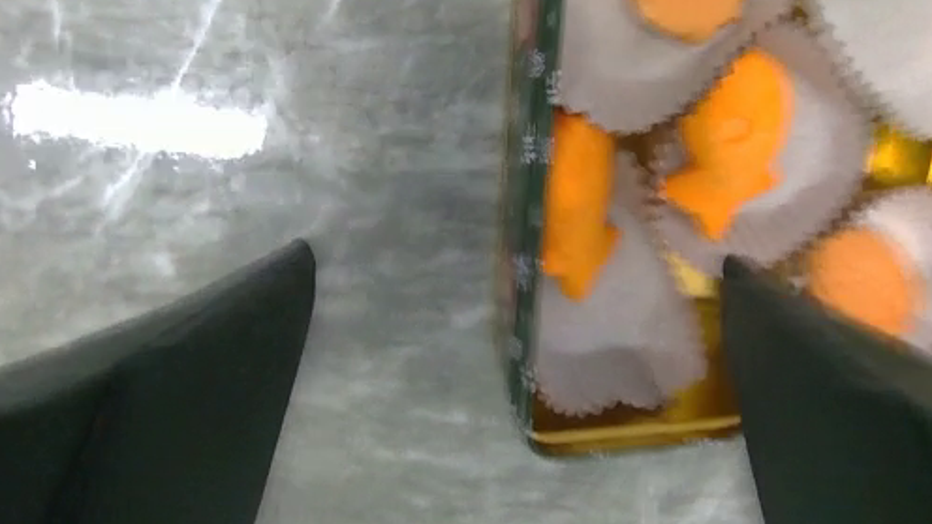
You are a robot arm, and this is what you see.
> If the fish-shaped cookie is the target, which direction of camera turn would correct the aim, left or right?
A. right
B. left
A. right
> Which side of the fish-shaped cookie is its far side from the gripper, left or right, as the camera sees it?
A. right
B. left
A. right
